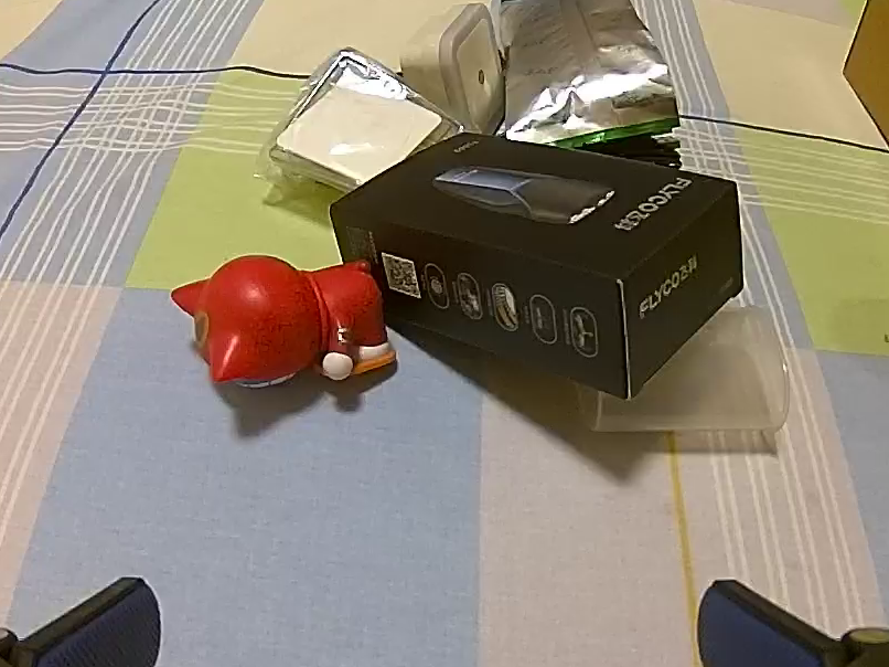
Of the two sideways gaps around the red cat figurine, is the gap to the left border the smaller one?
yes
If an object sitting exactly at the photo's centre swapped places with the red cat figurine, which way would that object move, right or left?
left
